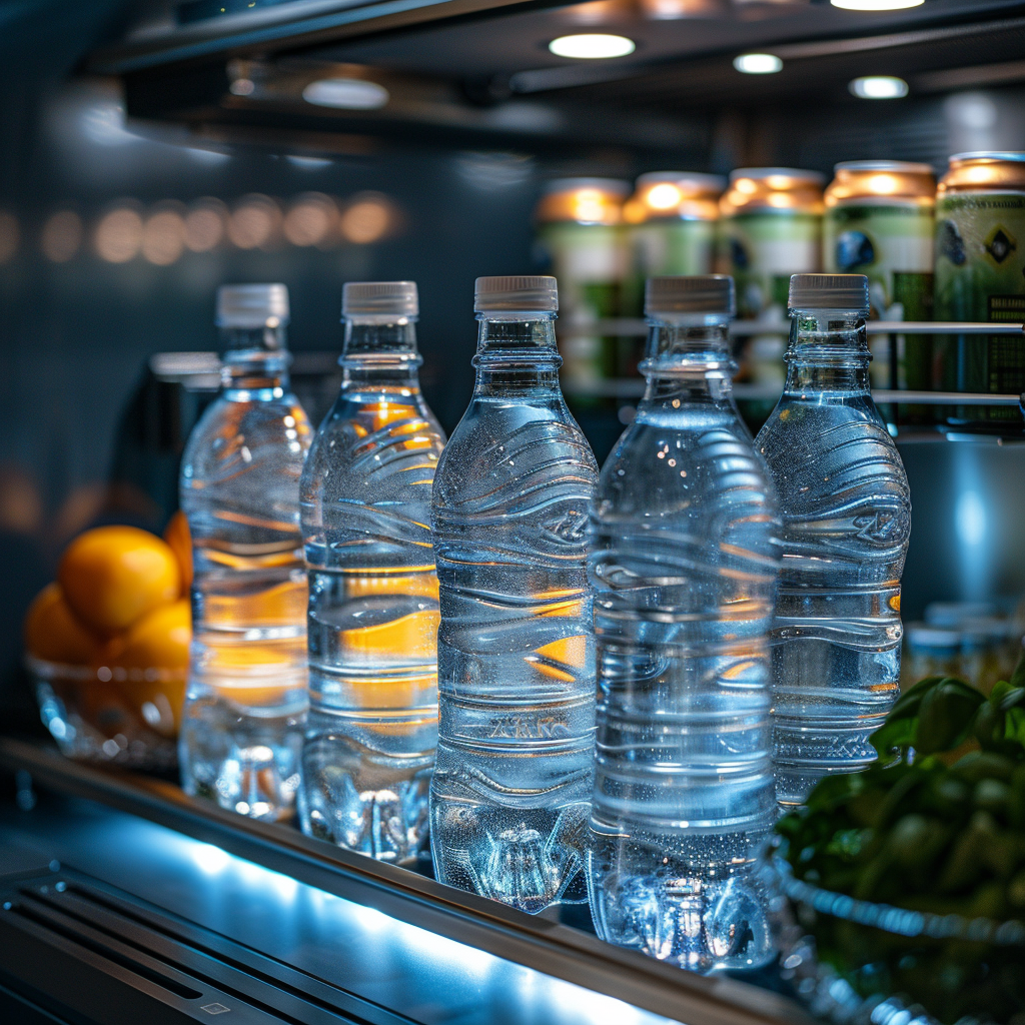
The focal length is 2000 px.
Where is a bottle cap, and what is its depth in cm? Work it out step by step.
Pixel: (691, 295)
Edges: (644, 296), (735, 294)
Size in the image = √((735 - 644)² + (296 - 294)²) = 91 px
Physical size ≈ 3.0 cm
Distance = focal length × physical size / size in the image = 2000 × 3.0 / 91 = 65.9 cm
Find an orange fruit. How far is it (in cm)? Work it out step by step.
Pixel: (154, 666)
Edges: (150, 727), (160, 606)
Size in the image = √((160 - 150)² + (727 - 606)²) = 121 px
Physical size ≈ 5.5 cm
Distance = focal length × physical size / size in the image = 2000 × 5.5 / 121 = 90.9 cm
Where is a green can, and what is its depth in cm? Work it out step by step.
Pixel: (768, 263)
Edges: (754, 429), (776, 167)
Size in the image = √((776 - 754)² + (429 - 167)²) = 263 px
Physical size ≈ 12.3 cm
Distance = focal length × physical size / size in the image = 2000 × 12.3 / 263 = 93.5 cm
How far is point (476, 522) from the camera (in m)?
0.725
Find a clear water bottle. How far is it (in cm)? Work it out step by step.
Pixel: (686, 654)
Edges: (686, 280), (686, 967)
Size in the image = 967 - 280 = 687 px
Physical size ≈ 22.8 cm
Distance = focal length × physical size / size in the image = 2000 × 22.8 / 687 = 66.4 cm
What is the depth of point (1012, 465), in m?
0.943
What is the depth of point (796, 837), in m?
0.595
